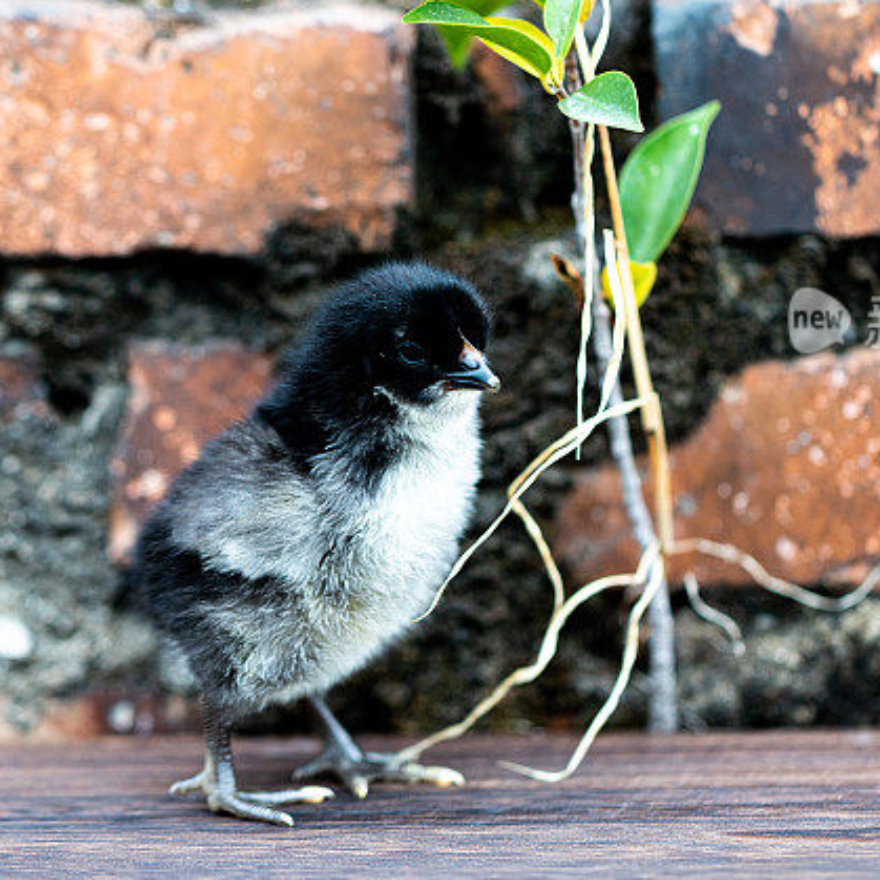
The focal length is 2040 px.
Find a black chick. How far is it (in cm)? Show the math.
Position in the image: (322, 524)
Edges: (208, 801), (427, 267)
Size in the image = √((427 - 208)² + (801 - 267)²) = 577 px
True size ≈ 10.4 cm
Distance = focal length · true size / size in the image = 2040 · 10.4 / 577 = 36.8 cm
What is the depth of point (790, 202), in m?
0.406
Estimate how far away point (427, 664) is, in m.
0.416
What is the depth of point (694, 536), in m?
0.409
